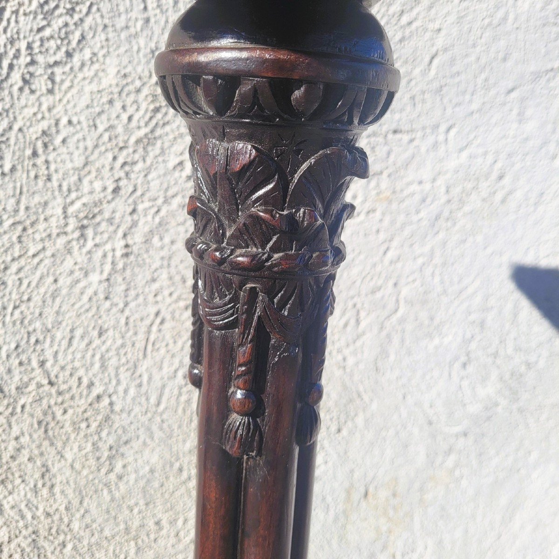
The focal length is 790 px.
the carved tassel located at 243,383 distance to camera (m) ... 0.352
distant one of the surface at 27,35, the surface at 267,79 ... surface at 27,35
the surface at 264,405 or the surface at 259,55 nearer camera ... surface at 259,55
